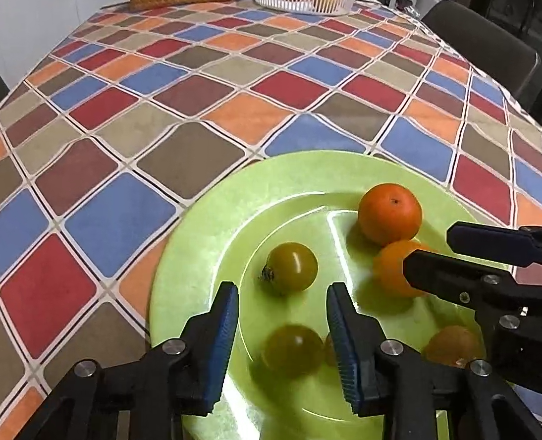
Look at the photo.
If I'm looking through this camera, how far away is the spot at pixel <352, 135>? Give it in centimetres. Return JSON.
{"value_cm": 26.7}

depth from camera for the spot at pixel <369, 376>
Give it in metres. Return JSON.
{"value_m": 0.070}

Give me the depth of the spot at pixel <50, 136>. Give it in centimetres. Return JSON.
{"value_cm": 25.2}

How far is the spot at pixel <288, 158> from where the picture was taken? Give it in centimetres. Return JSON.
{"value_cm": 21.0}

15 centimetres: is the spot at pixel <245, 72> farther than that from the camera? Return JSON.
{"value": true}

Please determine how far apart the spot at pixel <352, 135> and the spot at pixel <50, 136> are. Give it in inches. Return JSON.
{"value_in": 12.2}

